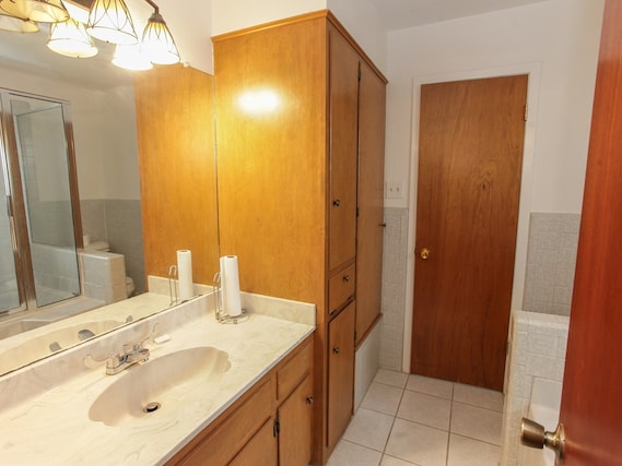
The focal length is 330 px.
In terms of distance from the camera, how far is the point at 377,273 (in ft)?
7.89

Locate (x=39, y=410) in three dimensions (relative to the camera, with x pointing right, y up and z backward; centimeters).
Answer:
(-78, -51, -96)

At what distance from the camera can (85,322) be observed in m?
1.21

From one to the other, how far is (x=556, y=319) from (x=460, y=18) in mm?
1908

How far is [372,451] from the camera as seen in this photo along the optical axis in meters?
1.81

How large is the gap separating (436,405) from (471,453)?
0.39 meters

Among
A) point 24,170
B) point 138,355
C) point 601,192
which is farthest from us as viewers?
point 138,355

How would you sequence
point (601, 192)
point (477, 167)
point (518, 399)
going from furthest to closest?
point (477, 167)
point (518, 399)
point (601, 192)

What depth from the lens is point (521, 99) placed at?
6.71 feet

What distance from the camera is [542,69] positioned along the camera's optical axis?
1.99m

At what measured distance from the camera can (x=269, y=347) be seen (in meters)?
1.36

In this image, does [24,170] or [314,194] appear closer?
[24,170]

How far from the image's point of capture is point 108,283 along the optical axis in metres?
1.30

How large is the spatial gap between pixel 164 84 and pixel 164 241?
0.72m

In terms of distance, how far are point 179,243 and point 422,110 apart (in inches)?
71.0

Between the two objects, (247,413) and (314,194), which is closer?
(247,413)

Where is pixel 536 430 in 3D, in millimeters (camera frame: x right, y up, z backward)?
(437, -383, -637)

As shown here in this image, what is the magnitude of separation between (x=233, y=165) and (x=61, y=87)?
2.38 ft

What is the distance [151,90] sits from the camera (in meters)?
1.47

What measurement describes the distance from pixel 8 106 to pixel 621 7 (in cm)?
143

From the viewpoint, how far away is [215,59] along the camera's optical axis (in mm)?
1672

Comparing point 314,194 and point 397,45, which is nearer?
point 314,194

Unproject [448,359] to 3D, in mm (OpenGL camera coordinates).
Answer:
(1012, -930, -2419)
